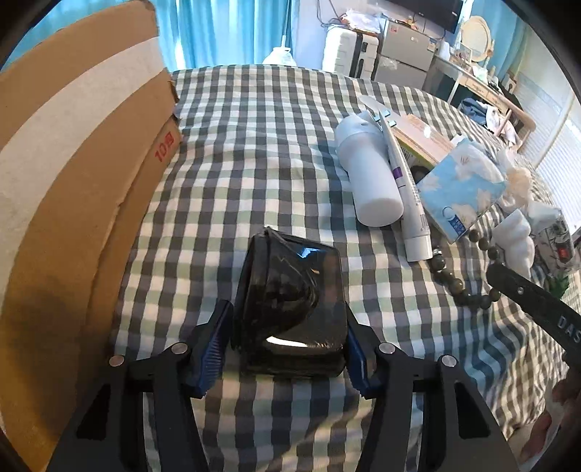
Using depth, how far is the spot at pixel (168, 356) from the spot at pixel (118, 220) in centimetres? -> 8.1 centimetres
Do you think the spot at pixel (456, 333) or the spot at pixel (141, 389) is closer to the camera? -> the spot at pixel (141, 389)
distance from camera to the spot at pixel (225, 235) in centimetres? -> 14.2 centimetres
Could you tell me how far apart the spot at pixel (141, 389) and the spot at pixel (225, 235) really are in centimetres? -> 10.4 centimetres
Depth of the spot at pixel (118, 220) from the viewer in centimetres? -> 10.1 centimetres
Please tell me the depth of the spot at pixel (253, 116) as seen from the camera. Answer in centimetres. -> 19.5 centimetres
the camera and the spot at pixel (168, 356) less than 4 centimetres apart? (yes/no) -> no
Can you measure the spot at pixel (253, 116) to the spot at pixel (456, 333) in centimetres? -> 25.8 centimetres
